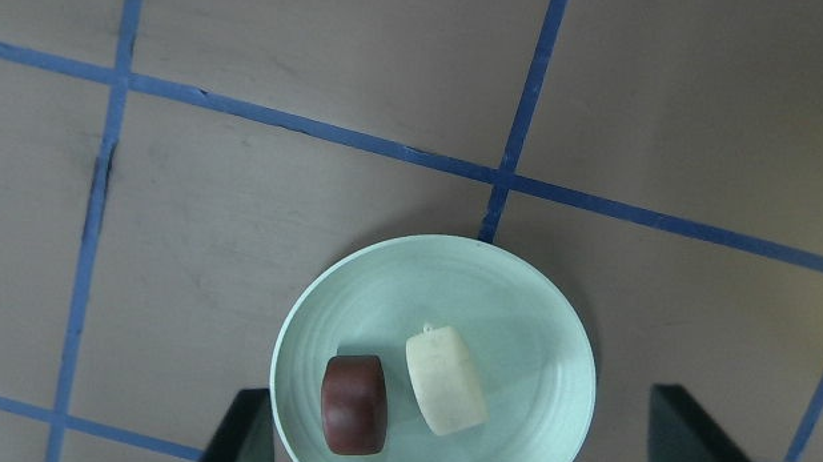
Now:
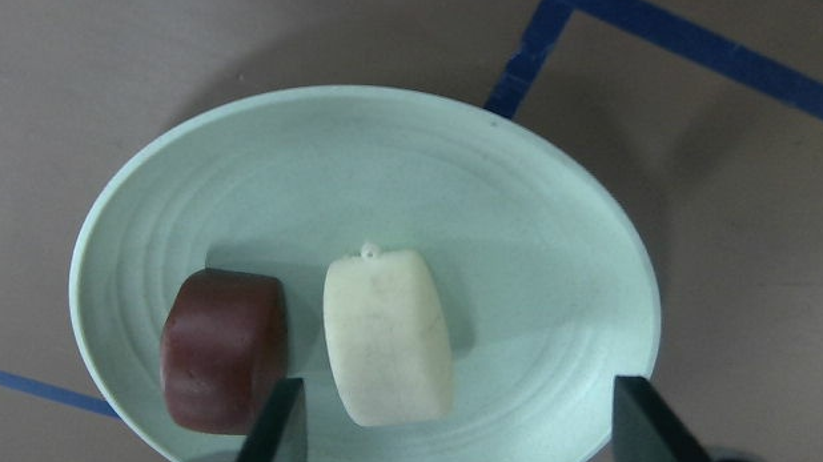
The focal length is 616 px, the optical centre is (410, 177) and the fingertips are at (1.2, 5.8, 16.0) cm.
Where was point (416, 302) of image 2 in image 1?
[455, 348]
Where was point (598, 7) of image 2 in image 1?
[520, 187]
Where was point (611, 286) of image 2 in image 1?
[563, 334]
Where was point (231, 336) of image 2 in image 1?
[357, 387]
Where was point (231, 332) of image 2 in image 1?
[357, 385]
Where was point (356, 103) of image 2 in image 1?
[412, 246]
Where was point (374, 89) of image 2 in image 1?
[420, 237]
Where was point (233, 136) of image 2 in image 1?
[352, 273]
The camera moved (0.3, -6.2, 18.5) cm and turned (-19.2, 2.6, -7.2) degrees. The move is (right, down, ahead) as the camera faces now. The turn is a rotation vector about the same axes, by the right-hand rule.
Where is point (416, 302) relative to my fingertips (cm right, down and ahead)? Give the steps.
Same point in image 1: (455, 348)
Lens distortion: small
Corrected for the turn = (455, 348) rotated by (19.2, -2.6, 7.2) degrees = (417, 140)
Parallax in y = 140 - 302 = -162 px
Pixels from centre = 140 - 177 = -37 px
Depth = (focal length × move down - pixels from centre × move ahead) / parallax = (616 × (-6.2) - (-37) × 18.5) / (-162) = (-3819.2 - (-684.5)) / (-162) = -3134.7 / (-162) = 19.3 cm
Right of the camera = (x - centre x) × depth / focal length = (416 - 410) × 19.3 / 616 = 0.2 cm
Down from the camera = (y - centre y) × depth / focal length = (302 - 177) × 19.3 / 616 = 3.9 cm
From the fingertips = (right, down, depth) - fingertips = (0.2, 3.9, 19.3) - (1.2, 5.8, 16.0) = (-1.0, -1.9, 3.3) cm
Between the fingers? no
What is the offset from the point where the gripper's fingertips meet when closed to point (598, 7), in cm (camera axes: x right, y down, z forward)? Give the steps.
Same point in image 1: (520, 187)
Lens distortion: small
Corrected for the turn = (520, 187) rotated by (19.2, -2.6, 7.2) degrees = (507, -12)
Parallax in x = 507 - 598 = -91 px
Pixels from centre = 507 - 410 = 97 px
Depth = (focal length × move right - pixels from centre × move ahead) / parallax = (616 × 0.3 - 97 × 18.5) / (-91) = (184.8 - 1794.5) / (-91) = -1609.7 / (-91) = 17.7 cm
Right of the camera = (x - centre x) × depth / focal length = (598 - 410) × 17.7 / 616 = 5.4 cm
Down from the camera = (y - centre y) × depth / focal length = (7 - 177) × 17.7 / 616 = -4.9 cm
From the fingertips = (right, down, depth) - fingertips = (5.4, -4.9, 17.7) - (1.2, 5.8, 16.0) = (4.2, -10.7, 1.7) cm
Between the fingers? no
